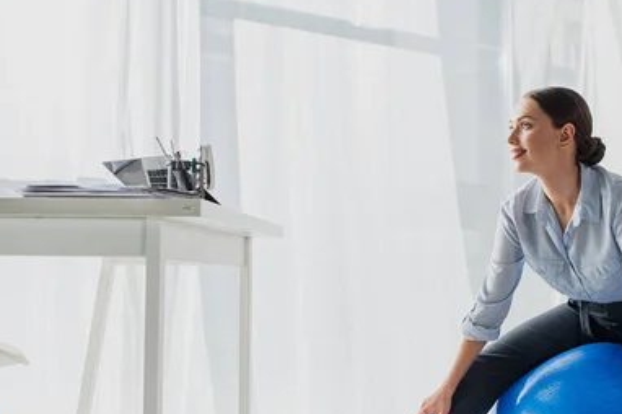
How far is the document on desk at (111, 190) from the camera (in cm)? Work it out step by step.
Endpoints: (21, 191), (198, 191)
Real span ≈ 32.0 cm
Span in pixels = 198 - 21 = 177 px
Focal length ≈ 1280 px
Distance = focal length × real span / span in pixels = 1280 × 32.0 / 177 = 231.4 cm
